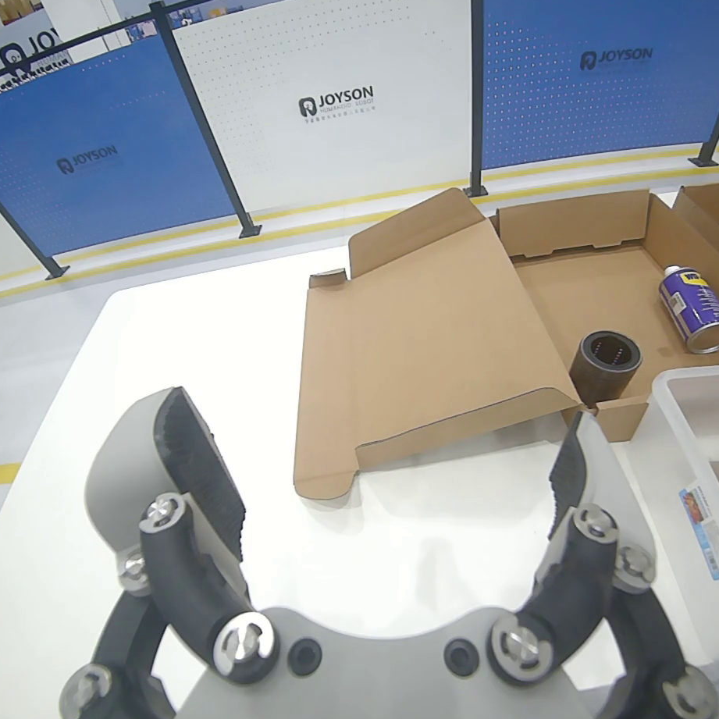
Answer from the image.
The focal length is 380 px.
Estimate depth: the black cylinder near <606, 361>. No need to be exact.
339 mm
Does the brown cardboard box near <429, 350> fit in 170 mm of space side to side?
no
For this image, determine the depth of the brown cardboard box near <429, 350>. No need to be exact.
398 mm
